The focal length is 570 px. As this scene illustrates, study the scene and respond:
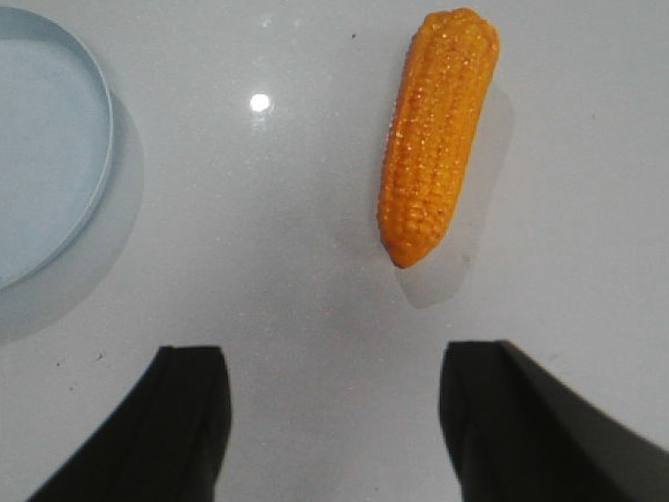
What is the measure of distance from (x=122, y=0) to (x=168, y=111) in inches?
3.55

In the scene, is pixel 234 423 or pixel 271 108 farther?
pixel 271 108

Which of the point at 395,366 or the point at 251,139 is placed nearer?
the point at 395,366

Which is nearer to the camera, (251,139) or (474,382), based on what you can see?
(474,382)

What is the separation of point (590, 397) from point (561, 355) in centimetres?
2.2

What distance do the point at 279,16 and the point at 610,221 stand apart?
0.737ft

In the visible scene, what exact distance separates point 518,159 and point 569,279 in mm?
69

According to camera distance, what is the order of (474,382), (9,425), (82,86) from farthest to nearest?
1. (82,86)
2. (9,425)
3. (474,382)

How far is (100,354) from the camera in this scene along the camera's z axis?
30.3cm

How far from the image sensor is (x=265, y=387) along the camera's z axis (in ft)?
0.953

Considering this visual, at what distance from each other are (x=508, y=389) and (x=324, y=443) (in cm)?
20.0

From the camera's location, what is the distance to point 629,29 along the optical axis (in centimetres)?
32.3

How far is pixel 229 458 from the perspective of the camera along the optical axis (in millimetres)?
282

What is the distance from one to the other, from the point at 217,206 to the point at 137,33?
0.431 feet

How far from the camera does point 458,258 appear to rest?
0.298 m

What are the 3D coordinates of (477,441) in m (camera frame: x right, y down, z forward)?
(0.022, 0.029, 0.090)

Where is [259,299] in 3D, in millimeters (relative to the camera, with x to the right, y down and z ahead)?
(-40, 26, 303)

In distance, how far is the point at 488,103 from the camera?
0.320 meters

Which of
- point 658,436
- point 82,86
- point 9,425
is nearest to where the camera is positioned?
point 658,436

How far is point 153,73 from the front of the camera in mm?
346

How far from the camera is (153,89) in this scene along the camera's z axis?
342 mm

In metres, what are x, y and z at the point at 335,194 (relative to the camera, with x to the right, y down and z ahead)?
(0.001, -0.032, 0.314)

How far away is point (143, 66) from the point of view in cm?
34.8
